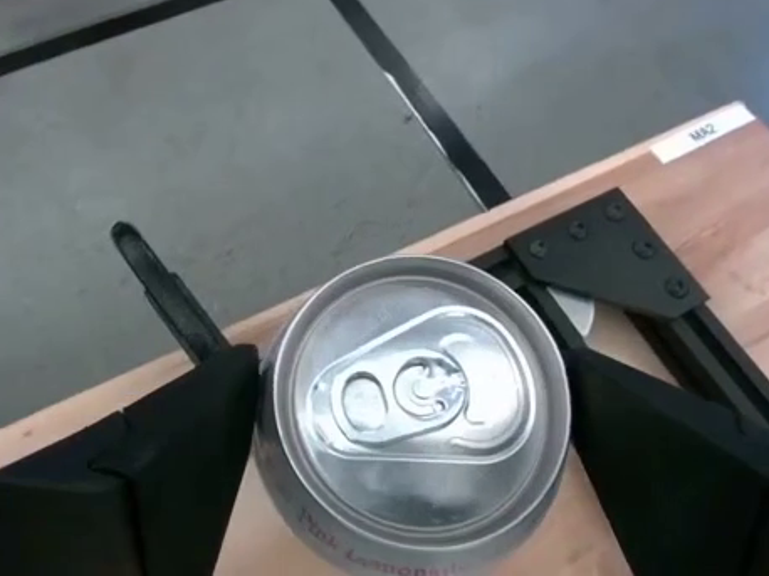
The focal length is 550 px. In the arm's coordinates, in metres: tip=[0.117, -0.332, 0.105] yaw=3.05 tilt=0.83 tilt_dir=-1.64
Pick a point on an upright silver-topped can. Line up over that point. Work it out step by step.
Upright silver-topped can: at (417, 390)
Spot straight below the gripper: (414, 369)
Error right in the picture ≈ 0.000 m
Error up in the picture ≈ -0.007 m
Picture right, in the arm's axes = (cos(yaw), sin(yaw)) = (cos(3.05), sin(3.05)) = (-0.996, 0.091)
Picture up, in the arm's axes = (-sin(yaw), cos(yaw)) = (-0.091, -0.996)
Move = error right × picture right + error up × picture up = 0.000 × (-0.996, 0.091) + (-0.007) × (-0.091, -0.996) = (0.001, 0.007) m
Goal = tip + move = (0.117, -0.332) + (0.001, 0.007) = (0.118, -0.325) m
Length of the move = √(0.001² + 0.007²) = 0.007 m
Lined up before the move (within 0.02 m)? 0.007 < 0.02, so yes
